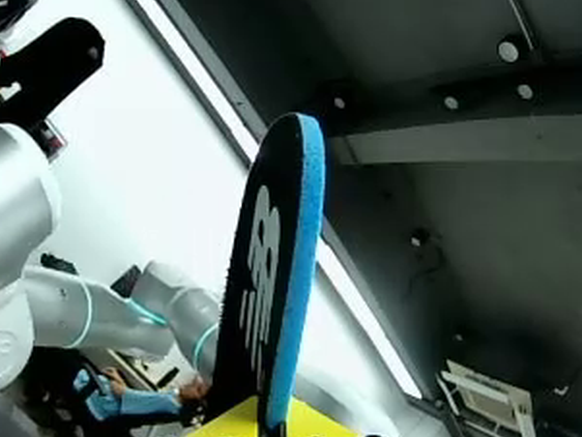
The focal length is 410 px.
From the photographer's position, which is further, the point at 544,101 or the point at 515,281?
the point at 515,281

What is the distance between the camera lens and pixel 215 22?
287.6 cm

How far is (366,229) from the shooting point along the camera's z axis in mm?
3615

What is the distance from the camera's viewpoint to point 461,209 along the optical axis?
117.95 inches

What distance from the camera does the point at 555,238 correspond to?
2.34m

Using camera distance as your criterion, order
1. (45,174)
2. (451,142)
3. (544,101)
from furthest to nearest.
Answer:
(451,142) → (544,101) → (45,174)

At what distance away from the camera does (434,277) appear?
380.3 centimetres

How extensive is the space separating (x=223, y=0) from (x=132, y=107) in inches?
43.47

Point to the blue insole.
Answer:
(279,269)

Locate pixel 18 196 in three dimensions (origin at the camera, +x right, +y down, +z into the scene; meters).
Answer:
(-0.171, -0.016, 0.216)

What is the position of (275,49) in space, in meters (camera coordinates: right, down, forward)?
(-0.117, -1.374, 3.120)

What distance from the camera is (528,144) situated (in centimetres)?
180.3

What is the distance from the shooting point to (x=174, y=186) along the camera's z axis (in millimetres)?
3167

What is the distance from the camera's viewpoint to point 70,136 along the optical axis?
106.20 inches

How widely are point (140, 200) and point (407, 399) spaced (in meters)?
3.85

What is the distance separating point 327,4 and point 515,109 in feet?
5.17

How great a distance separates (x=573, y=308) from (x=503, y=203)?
986 millimetres

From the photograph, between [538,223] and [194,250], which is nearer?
[538,223]
